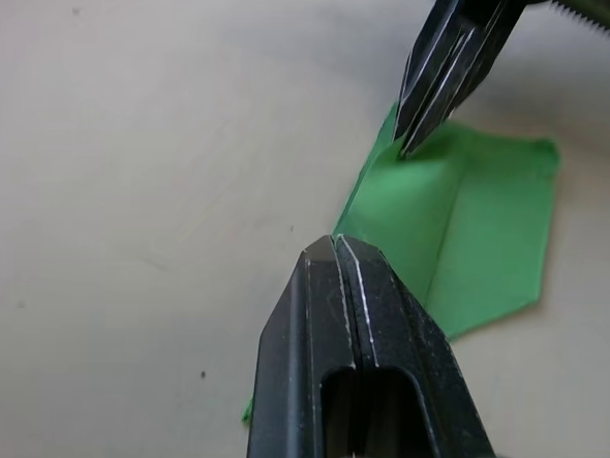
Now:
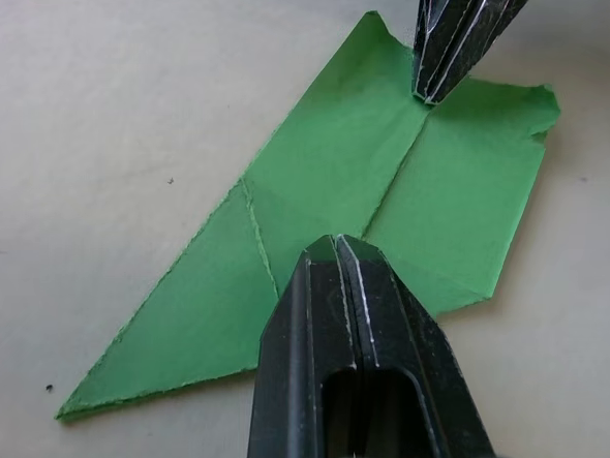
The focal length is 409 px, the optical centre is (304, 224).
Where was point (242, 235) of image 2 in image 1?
hidden
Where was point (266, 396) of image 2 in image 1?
on the gripper
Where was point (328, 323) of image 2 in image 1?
on the gripper
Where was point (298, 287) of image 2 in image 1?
on the gripper
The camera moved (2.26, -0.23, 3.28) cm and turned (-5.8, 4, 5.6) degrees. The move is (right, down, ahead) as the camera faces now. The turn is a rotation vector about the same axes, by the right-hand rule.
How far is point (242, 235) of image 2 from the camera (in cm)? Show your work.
Match in image 1: hidden, so can't triangulate
Depth by eye ≈ 9.9 cm
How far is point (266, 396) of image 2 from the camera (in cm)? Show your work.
Match in image 1: it moves with the camera, so can't triangulate
Depth by eye ≈ 5.9 cm
